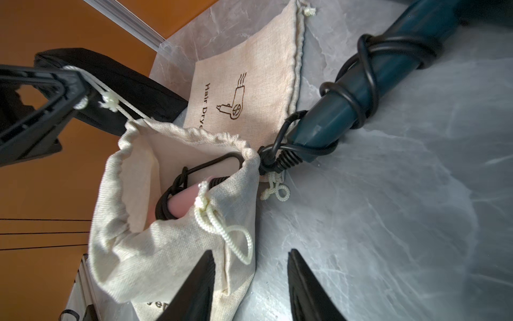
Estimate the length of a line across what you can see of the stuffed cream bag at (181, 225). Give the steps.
Real size: about 11.9 cm
Edge pixels: (94, 210), (253, 238)
Size in the image = sqrt((253 - 94)^2 + (238 - 210)^2) = 161 px
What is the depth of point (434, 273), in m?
0.112
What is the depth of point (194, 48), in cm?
43.5
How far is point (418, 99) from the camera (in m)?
0.138
